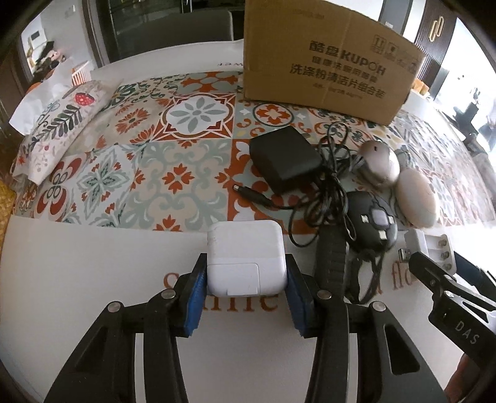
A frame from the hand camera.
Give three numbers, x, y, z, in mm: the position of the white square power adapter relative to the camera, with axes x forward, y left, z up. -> (98, 0, -23)
